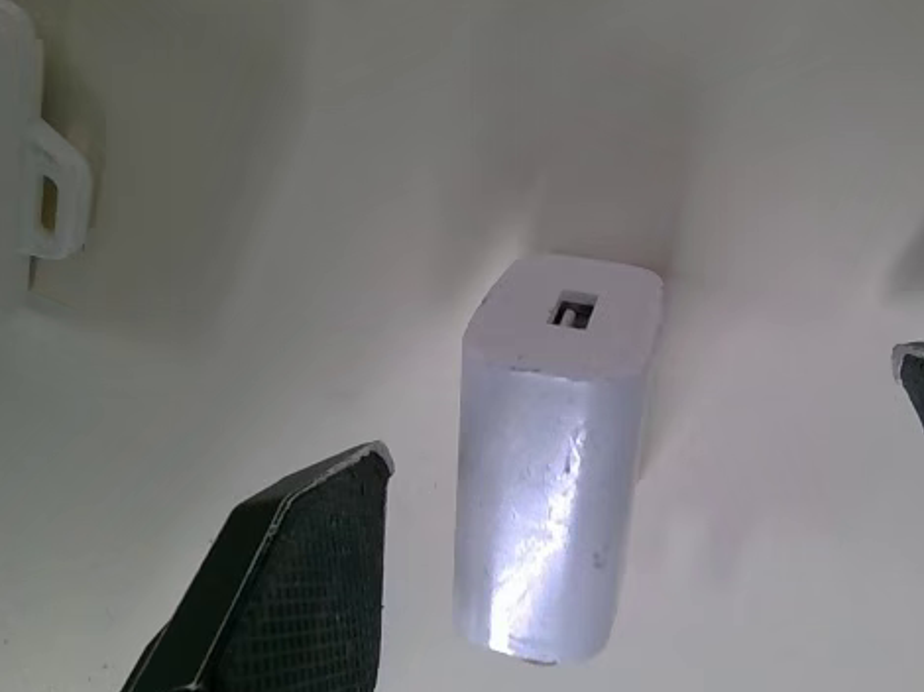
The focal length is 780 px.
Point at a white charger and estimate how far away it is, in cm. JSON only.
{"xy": [547, 464], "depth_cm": 9.5}
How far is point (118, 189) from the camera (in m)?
0.126
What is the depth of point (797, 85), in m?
0.104
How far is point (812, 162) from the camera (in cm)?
10.8
